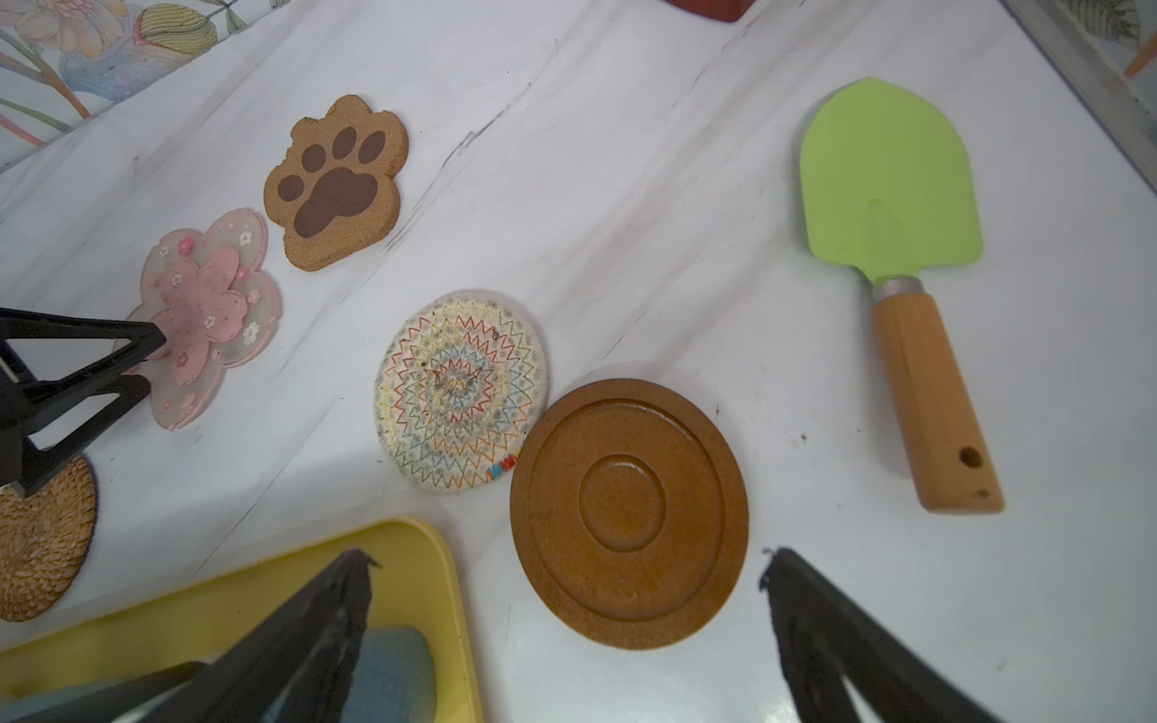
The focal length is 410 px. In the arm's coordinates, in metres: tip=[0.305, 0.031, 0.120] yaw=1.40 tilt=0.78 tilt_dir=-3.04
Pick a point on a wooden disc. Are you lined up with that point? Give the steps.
Wooden disc: at (628, 495)
Spot straight below the gripper: (616, 516)
Offset right in the picture ≈ 0.007 m
Offset up in the picture ≈ 0.009 m
Picture right, in the arm's axes = (cos(yaw), sin(yaw)) = (cos(1.40), sin(1.40)) = (0.170, 0.985)
Picture up, in the arm's axes = (-sin(yaw), cos(yaw)) = (-0.985, 0.170)
Move = offset right × picture right + offset up × picture up = 0.007 × (0.170, 0.985) + 0.009 × (-0.985, 0.170) = (-0.008, 0.008) m
Goal = tip + move = (0.305, 0.031) + (-0.008, 0.008) = (0.297, 0.039) m
Distance to move = √((-0.008)² + 0.008²) = 0.011 m
Lined up (within 0.02 m)? 0.011 < 0.02, so yes
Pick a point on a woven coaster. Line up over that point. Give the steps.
Woven coaster: at (460, 393)
Spot straight below the gripper: (616, 516)
Offset right in the picture ≈ -0.083 m
Offset up in the picture ≈ 0.059 m
Picture right, in the arm's axes = (cos(yaw), sin(yaw)) = (cos(1.40), sin(1.40)) = (0.170, 0.985)
Picture up, in the arm's axes = (-sin(yaw), cos(yaw)) = (-0.985, 0.170)
Move = offset right × picture right + offset up × picture up = -0.083 × (0.170, 0.985) + 0.059 × (-0.985, 0.170) = (-0.072, -0.072) m
Goal = tip + move = (0.305, 0.031) + (-0.072, -0.072) = (0.233, -0.041) m
Distance to move = √((-0.072)² + (-0.072)²) = 0.102 m
Already lined up (within 0.02 m)? 0.102 ≥ 0.02, so no
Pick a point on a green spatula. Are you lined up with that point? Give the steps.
Green spatula: at (889, 202)
Spot straight below the gripper: (616, 516)
Offset right in the picture ≈ 0.138 m
Offset up in the picture ≈ 0.134 m
Picture right, in the arm's axes = (cos(yaw), sin(yaw)) = (cos(1.40), sin(1.40)) = (0.170, 0.985)
Picture up, in the arm's axes = (-sin(yaw), cos(yaw)) = (-0.985, 0.170)
Move = offset right × picture right + offset up × picture up = 0.138 × (0.170, 0.985) + 0.134 × (-0.985, 0.170) = (-0.109, 0.159) m
Goal = tip + move = (0.305, 0.031) + (-0.109, 0.159) = (0.196, 0.190) m
Distance to move = √((-0.109)² + 0.159²) = 0.193 m
Lined up (within 0.02 m)? 0.193 ≥ 0.02, so no
